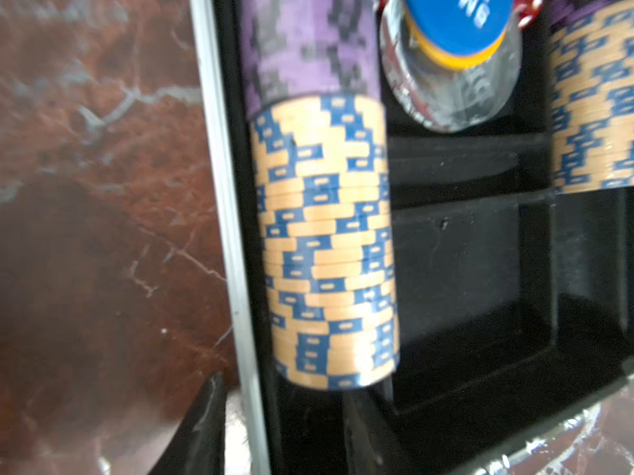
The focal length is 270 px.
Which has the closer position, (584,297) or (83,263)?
(83,263)

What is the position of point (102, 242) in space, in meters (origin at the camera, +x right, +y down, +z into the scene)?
(-0.071, 0.002, 0.083)

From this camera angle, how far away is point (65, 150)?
7.8cm

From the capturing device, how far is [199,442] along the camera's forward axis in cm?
6.3

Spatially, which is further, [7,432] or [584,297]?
[584,297]

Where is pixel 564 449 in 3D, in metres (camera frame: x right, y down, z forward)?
(0.158, 0.127, 0.183)

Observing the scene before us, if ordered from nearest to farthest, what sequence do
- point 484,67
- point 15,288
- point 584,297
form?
point 15,288, point 484,67, point 584,297

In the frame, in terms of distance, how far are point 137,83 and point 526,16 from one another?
0.153 meters

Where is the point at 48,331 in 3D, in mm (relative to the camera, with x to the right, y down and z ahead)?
(-85, 28, 78)

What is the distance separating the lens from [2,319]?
0.074m

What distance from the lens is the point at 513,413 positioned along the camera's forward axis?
4.55 inches

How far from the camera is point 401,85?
9.9cm

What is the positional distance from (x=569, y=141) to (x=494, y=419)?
11.7 centimetres

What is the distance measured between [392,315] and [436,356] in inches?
2.49

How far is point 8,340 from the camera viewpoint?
0.244 feet

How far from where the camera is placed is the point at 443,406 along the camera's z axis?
0.387ft

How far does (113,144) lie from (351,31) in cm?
8.0

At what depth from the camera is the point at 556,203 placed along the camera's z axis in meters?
0.143

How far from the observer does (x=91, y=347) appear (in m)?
0.083

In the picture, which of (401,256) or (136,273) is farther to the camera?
(401,256)

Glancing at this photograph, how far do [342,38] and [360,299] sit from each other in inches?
2.58

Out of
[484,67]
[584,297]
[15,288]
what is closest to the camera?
[15,288]

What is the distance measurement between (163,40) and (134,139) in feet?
0.109
